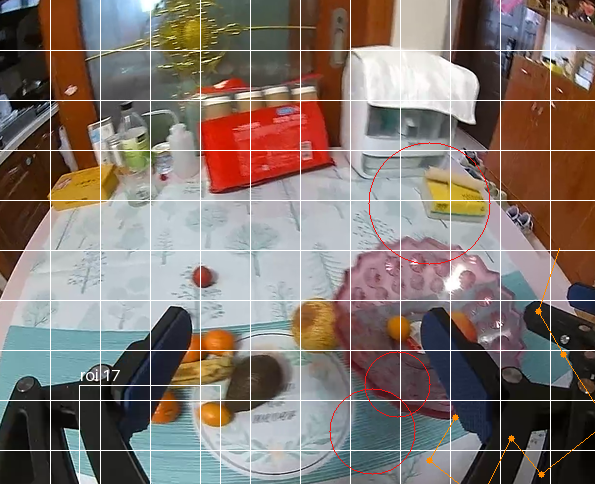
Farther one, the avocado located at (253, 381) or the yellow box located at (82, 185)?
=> the yellow box
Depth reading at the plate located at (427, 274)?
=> 441 mm
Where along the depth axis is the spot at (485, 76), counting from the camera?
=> 2286 mm
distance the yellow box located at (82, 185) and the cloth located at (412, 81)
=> 781 mm
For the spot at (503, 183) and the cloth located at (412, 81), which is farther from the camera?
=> the spot at (503, 183)
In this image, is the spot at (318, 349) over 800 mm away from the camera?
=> no
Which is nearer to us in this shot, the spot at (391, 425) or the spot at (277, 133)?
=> the spot at (391, 425)
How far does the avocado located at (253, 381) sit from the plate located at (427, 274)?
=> 304 mm
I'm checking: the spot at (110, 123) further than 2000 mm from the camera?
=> no
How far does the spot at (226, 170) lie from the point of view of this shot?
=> 599 mm
